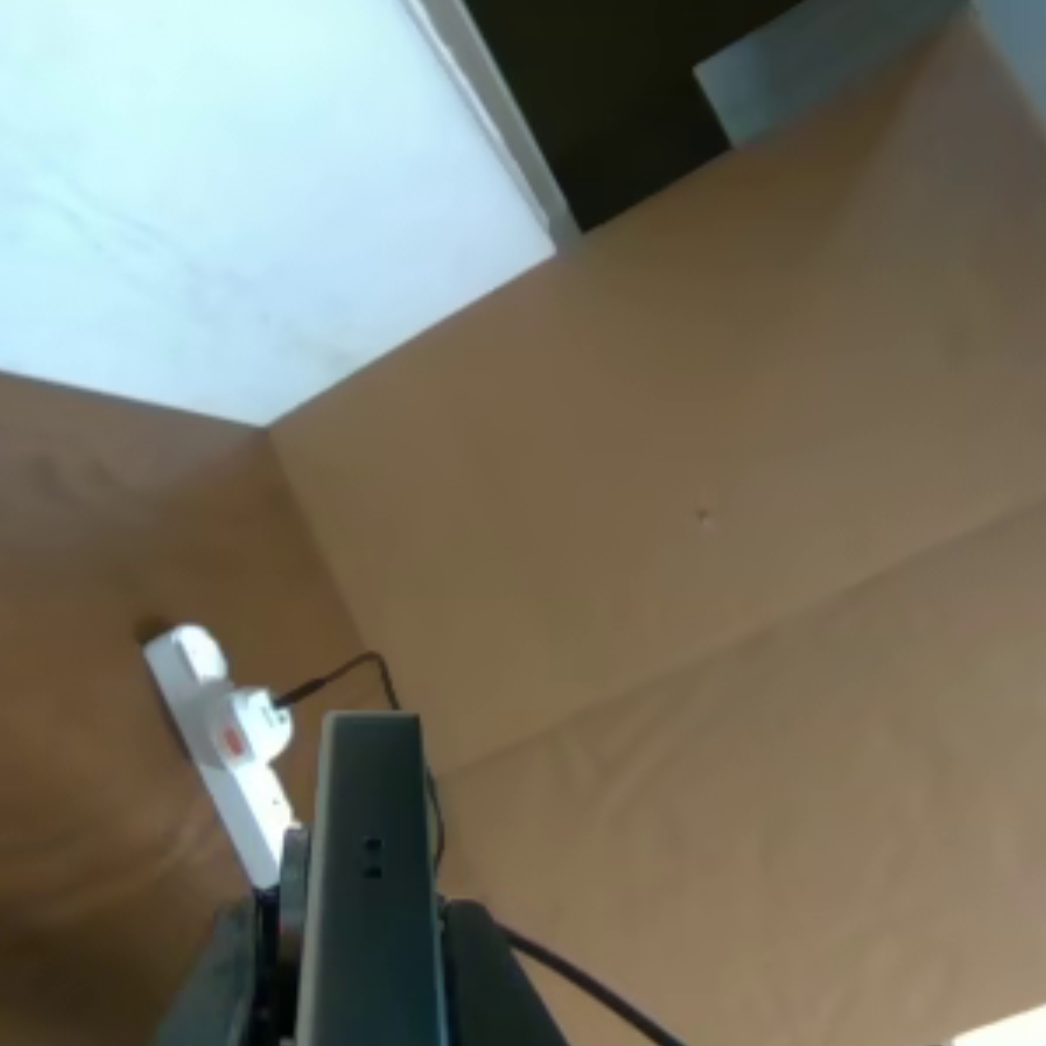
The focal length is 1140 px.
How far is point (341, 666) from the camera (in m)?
1.111
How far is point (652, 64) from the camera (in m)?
1.053
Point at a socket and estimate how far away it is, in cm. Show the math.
Pixel: (225, 722)
Opposite edges: (198, 769), (293, 723)
Span in pixels = √((293 - 198)² + (769 - 723)²) = 106 px
True span ≈ 7.0 cm
Distance from the camera = focal length × true span / span in pixels = 1140 × 7.0 / 106 = 75.3 cm
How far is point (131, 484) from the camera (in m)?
0.891
